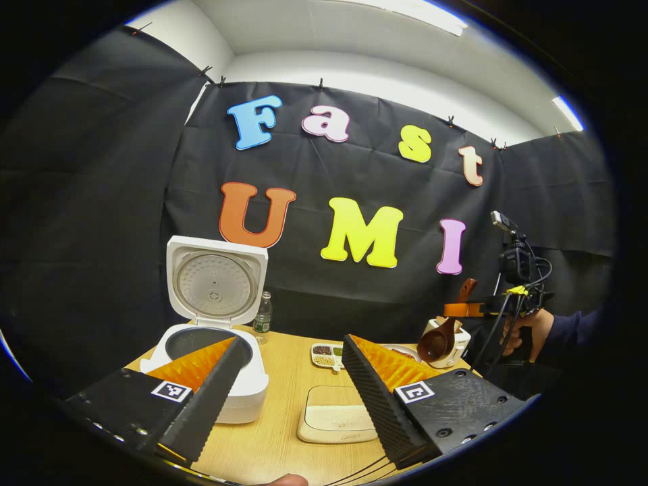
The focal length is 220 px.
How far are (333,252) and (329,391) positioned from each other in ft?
1.90

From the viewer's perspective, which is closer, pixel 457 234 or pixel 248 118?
pixel 248 118

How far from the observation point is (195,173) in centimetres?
75.1

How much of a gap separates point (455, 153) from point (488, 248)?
57.1cm

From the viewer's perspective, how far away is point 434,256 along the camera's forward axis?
0.88 meters

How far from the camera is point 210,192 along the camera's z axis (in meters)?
0.77

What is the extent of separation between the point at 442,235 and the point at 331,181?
56.3 cm

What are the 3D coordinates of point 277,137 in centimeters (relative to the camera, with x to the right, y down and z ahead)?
(-18.8, -51.1, 80.0)

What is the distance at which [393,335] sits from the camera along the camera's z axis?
0.89 metres

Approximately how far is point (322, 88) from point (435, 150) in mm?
646

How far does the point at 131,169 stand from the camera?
0.52 meters

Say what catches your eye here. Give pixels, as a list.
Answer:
- pale wood-grain tabletop (276,432)
- flat cream rounded-square tray (336,418)

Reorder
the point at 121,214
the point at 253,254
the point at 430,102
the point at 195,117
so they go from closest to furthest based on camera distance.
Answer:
the point at 253,254, the point at 121,214, the point at 195,117, the point at 430,102

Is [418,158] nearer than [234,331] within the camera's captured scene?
No

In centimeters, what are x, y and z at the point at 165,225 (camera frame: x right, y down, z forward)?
(-66.4, -9.1, 73.0)

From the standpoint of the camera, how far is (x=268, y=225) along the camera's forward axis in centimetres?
81.9

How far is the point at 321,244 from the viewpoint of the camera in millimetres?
853

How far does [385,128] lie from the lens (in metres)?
0.85
